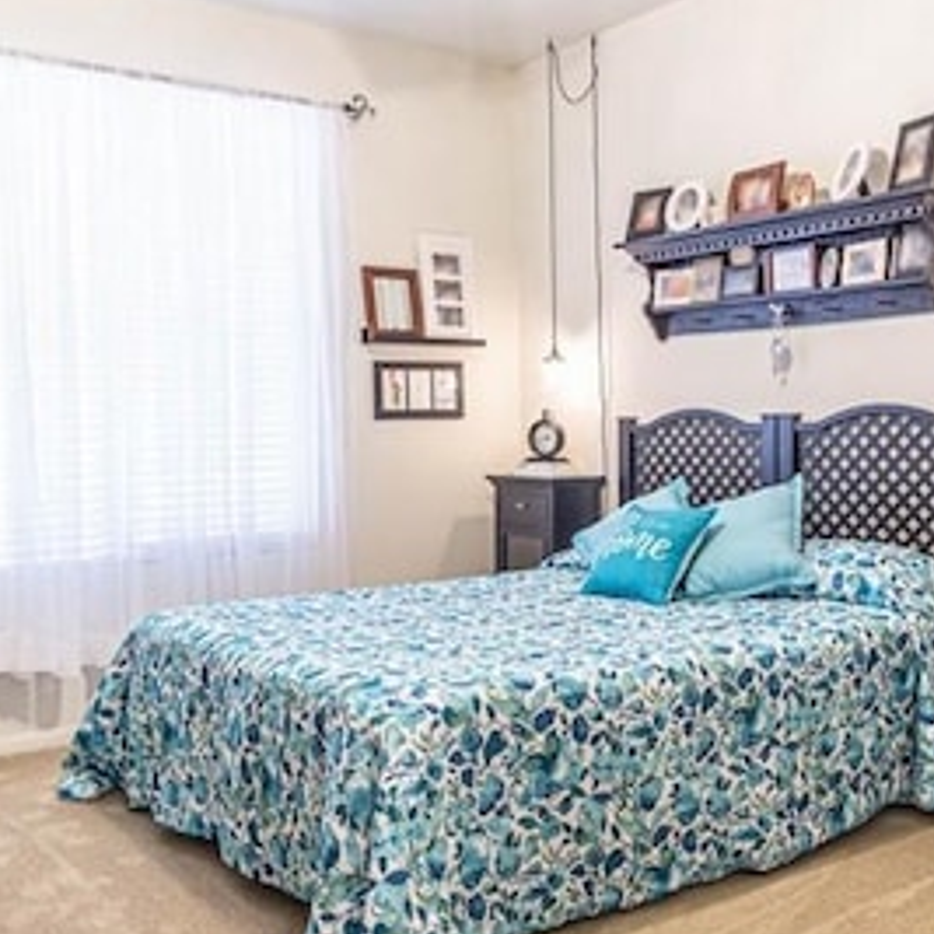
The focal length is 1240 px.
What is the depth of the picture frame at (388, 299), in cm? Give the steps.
Edges: (392, 266), (392, 341)
Actual span ≈ 31.4 cm
Span in the image = 341 − 266 = 75 px
Depth = focal length × actual span / span in the image = 1240 × 31.4 / 75 = 519.1 cm
